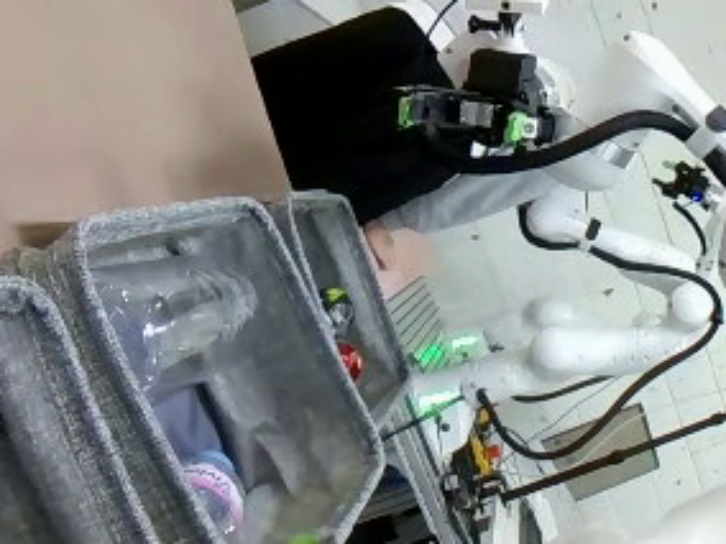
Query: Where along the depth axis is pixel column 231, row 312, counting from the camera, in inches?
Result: Maybe 26.2 inches.
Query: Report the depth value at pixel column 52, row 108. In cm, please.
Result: It's roughly 60.8 centimeters from the lens.
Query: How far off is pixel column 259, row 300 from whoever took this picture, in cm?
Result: I'd estimate 69.7 centimeters.
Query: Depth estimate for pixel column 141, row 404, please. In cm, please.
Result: Maybe 40.8 centimeters.
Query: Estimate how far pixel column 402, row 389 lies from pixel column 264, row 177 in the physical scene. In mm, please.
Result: The distance is about 283 millimeters.
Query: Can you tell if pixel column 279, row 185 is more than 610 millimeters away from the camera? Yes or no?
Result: Yes.
